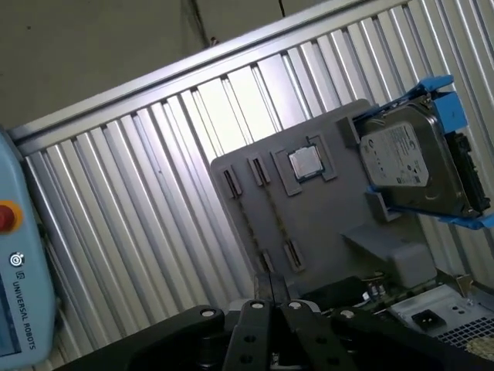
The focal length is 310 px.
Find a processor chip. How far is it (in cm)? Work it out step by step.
Location: (306, 162)
Edge pixels: (301, 148), (311, 177)
Span in the image = sqrt((311 - 301)**2 + (177 - 148)**2) = 31 px
Real span ~ 3.5 cm
Distance from the camera = focal length * real span / span in the image = 310 * 3.5 / 31 = 35.0 cm
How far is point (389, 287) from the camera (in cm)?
30.8
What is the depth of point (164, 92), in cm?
36.9
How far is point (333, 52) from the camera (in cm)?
37.0
